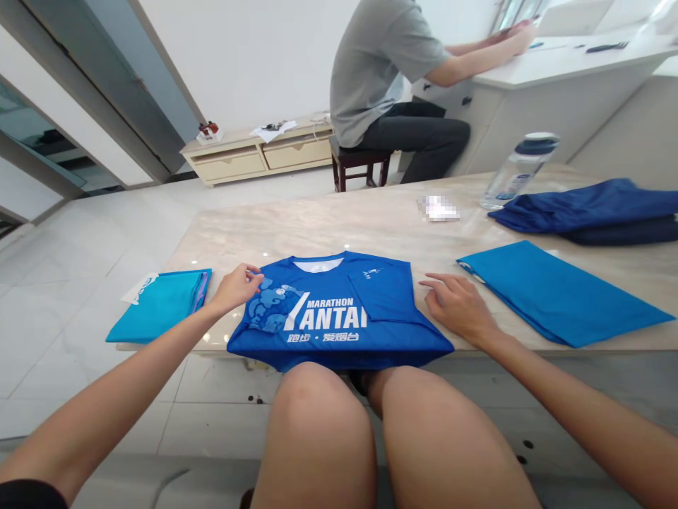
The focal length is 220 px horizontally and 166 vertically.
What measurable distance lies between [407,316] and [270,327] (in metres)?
0.285

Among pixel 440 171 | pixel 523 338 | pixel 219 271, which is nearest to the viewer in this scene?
pixel 523 338

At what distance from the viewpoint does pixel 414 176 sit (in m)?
1.139

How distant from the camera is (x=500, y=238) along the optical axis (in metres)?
0.659

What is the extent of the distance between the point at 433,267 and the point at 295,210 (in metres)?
0.501

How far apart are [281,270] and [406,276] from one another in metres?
0.307

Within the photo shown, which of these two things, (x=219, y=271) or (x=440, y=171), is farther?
(x=440, y=171)

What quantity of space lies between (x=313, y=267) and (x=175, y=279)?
39.0 cm

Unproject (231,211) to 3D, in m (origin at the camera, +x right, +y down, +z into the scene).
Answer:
(-0.446, -0.236, 0.840)

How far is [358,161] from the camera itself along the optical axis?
1.184 metres

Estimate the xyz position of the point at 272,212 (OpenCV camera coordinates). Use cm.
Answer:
(-25.2, -21.0, 79.7)

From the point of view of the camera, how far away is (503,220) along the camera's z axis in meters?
0.691

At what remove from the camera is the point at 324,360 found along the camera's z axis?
584mm

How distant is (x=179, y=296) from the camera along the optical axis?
0.484 metres

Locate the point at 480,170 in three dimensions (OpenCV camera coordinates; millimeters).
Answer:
(532, -438, 1008)

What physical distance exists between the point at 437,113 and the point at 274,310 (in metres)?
1.273

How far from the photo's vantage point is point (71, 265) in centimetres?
126.9

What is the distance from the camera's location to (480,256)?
1.927 feet

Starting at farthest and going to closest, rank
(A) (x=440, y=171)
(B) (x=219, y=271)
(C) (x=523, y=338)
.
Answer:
(A) (x=440, y=171) → (B) (x=219, y=271) → (C) (x=523, y=338)

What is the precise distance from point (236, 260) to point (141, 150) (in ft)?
8.155

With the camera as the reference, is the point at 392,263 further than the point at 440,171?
No

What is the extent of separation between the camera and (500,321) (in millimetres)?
494
